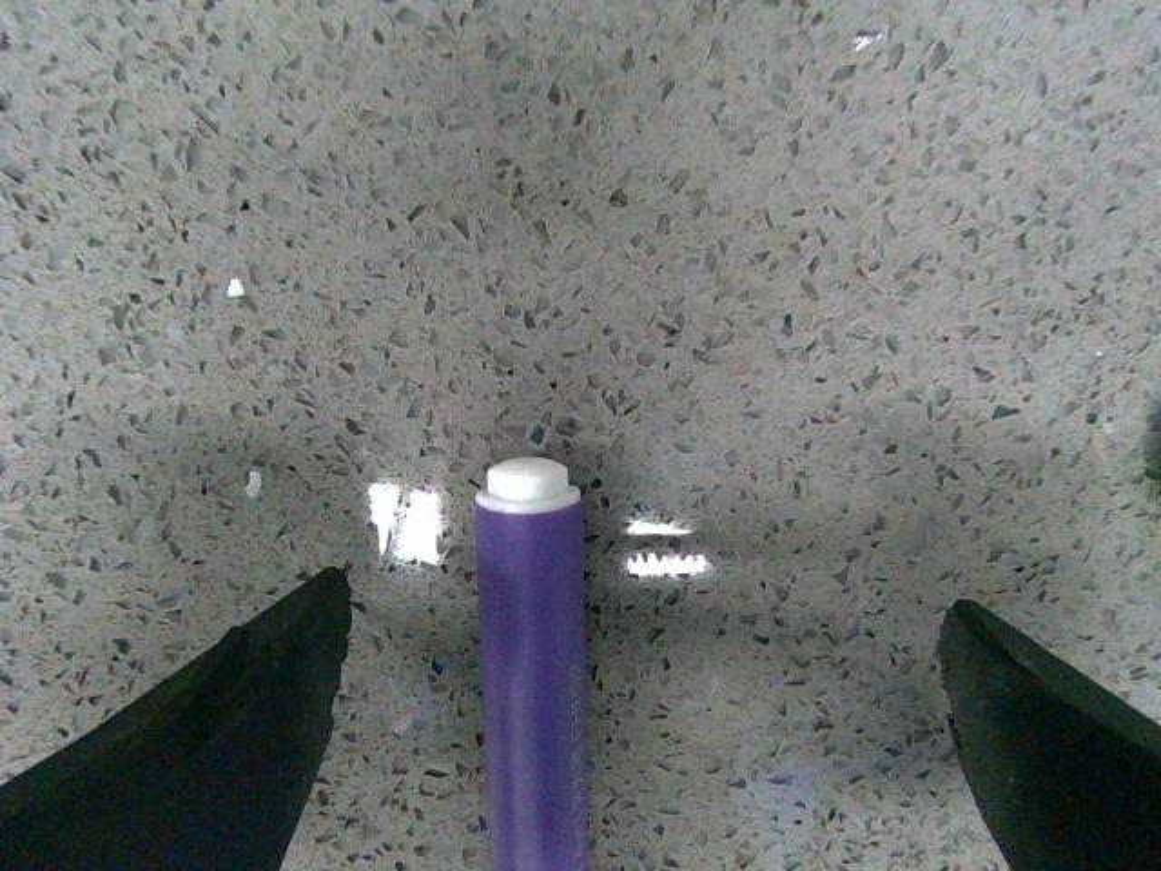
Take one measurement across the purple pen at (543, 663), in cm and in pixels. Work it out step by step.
True size ~ 1.5 cm
Edges: (482, 665), (584, 663)
Size in the image = sqrt((584 - 482)**2 + (665 - 663)**2) = 102 px
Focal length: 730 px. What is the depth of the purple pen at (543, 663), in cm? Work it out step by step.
Depth = focal length * true size / size in the image = 730 * 1.5 / 102 = 10.7 cm
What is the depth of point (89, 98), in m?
0.105
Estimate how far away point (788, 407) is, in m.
0.117
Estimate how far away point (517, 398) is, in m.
0.113
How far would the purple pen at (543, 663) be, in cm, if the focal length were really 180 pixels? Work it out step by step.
Depth = focal length * true size / size in the image = 180 * 1.5 / 102 = 2.6 cm
